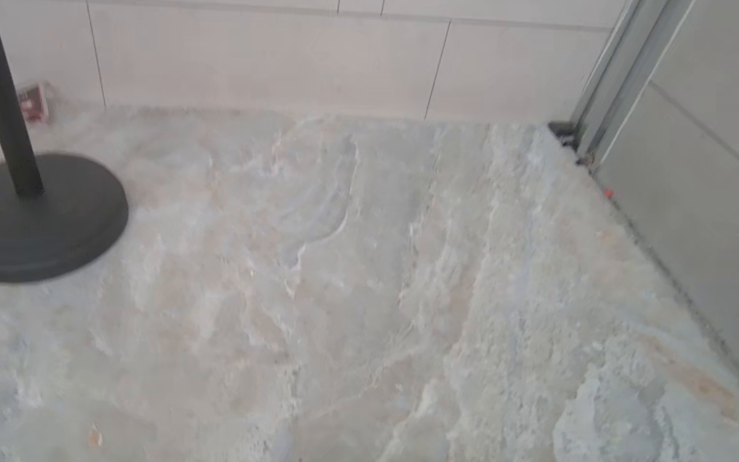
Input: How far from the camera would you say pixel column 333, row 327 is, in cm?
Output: Roughly 28.0 centimetres from the viewpoint.
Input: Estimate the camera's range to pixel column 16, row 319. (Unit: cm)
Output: Roughly 23.9 centimetres from the viewpoint.
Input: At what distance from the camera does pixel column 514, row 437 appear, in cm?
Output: Approximately 25.1 centimetres.
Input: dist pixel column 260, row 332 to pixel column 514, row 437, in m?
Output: I get 0.139 metres.
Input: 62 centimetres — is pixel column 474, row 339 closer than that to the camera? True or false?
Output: true
